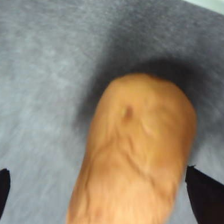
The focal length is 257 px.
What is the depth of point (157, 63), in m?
0.141
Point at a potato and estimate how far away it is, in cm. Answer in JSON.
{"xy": [136, 161], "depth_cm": 10.6}
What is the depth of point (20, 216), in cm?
18.9
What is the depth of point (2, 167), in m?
0.183
